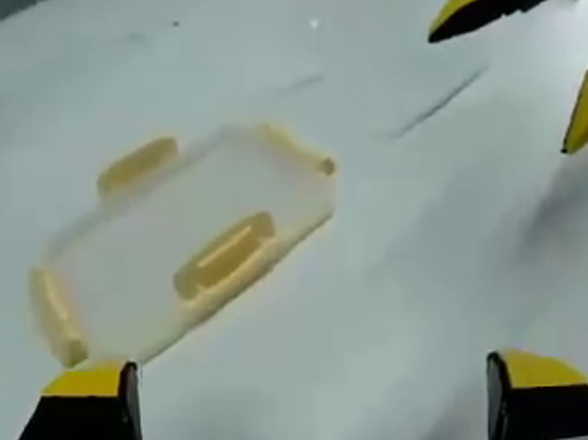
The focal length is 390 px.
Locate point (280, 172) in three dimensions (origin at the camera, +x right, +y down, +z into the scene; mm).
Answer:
(-9, -32, 263)

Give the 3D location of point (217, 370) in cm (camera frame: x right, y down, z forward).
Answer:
(-3.7, 7.3, 17.7)

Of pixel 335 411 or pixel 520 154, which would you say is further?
pixel 520 154

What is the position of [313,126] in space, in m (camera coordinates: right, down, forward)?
(0.015, -0.072, 0.298)

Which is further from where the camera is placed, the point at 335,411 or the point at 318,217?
the point at 318,217

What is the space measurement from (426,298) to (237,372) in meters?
0.102

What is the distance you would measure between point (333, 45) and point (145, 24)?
0.934 feet

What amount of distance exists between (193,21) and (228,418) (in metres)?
0.485

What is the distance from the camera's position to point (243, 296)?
0.667ft

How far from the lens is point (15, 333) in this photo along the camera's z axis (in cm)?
18.5

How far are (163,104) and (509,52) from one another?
1.291ft

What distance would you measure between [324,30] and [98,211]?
12.97 inches

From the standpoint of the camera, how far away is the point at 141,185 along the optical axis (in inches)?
9.81

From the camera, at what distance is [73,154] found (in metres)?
0.291

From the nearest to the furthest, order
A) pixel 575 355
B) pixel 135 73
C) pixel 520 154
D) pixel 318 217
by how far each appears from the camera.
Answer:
pixel 575 355 → pixel 318 217 → pixel 520 154 → pixel 135 73

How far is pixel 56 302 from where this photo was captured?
0.609ft

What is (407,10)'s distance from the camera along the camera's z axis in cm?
47.6

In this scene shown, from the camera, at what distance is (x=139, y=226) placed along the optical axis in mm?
237

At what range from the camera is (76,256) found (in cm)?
22.2

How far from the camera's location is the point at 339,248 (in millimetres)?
221

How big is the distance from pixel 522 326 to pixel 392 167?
0.137 m

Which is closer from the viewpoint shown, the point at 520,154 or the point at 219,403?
the point at 219,403

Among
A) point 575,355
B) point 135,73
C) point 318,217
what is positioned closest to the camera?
point 575,355
